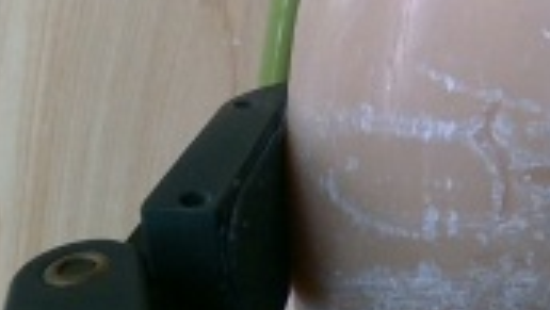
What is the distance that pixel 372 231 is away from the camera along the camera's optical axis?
0.221 feet

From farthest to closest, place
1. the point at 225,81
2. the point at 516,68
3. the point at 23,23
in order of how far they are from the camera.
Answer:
the point at 23,23
the point at 225,81
the point at 516,68

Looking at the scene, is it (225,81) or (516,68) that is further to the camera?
(225,81)

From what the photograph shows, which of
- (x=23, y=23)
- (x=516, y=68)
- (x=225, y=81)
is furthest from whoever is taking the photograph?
(x=23, y=23)

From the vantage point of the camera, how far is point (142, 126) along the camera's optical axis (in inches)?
7.91

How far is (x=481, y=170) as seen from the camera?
6.1 centimetres

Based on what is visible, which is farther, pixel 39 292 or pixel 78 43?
pixel 78 43

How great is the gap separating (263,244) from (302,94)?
0.016m

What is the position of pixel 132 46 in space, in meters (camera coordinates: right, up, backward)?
(-0.037, 0.030, -0.200)

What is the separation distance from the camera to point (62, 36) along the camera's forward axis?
0.209m

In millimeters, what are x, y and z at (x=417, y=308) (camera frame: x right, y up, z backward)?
(14, -15, -66)

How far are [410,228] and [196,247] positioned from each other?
0.019 meters

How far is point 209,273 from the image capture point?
2.54 inches

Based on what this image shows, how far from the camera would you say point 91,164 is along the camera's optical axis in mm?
209

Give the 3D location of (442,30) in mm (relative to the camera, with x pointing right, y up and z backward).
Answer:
(16, 12, -62)

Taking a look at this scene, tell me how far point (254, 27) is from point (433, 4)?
0.408ft

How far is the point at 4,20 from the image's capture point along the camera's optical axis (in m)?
0.216

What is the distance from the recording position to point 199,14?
0.191 metres

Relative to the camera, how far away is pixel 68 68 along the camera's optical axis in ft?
0.686

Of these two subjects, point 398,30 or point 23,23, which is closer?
point 398,30
